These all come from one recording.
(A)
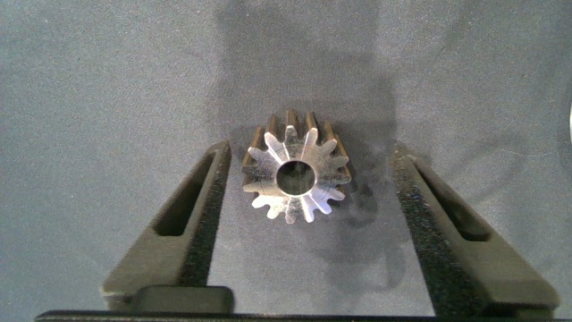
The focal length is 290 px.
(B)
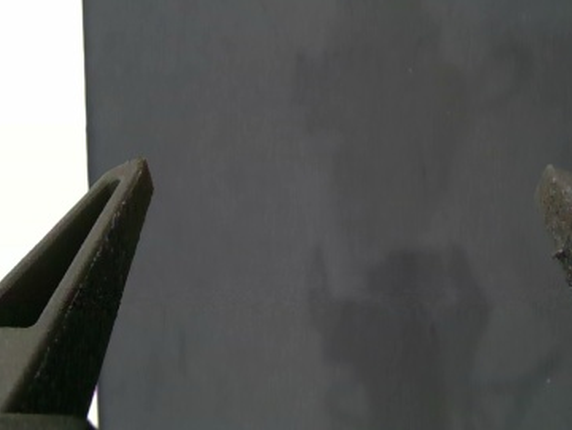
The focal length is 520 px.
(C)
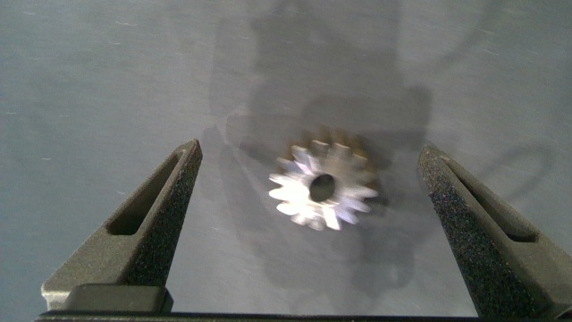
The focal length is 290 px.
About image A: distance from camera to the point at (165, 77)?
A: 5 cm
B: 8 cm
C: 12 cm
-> C
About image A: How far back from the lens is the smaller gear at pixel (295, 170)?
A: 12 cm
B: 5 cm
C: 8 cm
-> A
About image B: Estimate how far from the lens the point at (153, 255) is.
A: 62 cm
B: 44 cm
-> B
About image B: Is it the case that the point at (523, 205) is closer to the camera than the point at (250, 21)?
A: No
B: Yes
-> B
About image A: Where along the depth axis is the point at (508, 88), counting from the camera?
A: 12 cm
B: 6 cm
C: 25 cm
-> A
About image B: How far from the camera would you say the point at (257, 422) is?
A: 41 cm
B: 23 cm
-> A
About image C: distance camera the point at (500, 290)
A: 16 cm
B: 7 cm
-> B
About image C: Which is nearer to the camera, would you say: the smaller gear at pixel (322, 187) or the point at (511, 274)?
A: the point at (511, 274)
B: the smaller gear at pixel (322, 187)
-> A
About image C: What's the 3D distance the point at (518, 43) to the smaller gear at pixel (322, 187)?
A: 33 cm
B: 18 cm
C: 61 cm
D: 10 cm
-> D
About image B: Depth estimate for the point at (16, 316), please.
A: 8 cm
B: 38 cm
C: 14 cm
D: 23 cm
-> A
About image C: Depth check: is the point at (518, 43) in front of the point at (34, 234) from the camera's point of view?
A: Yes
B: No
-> A
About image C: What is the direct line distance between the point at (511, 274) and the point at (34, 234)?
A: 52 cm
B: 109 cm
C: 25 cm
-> C
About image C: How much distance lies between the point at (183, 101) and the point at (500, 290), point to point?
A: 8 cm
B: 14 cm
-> B
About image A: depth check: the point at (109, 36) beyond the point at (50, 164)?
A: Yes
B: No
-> B
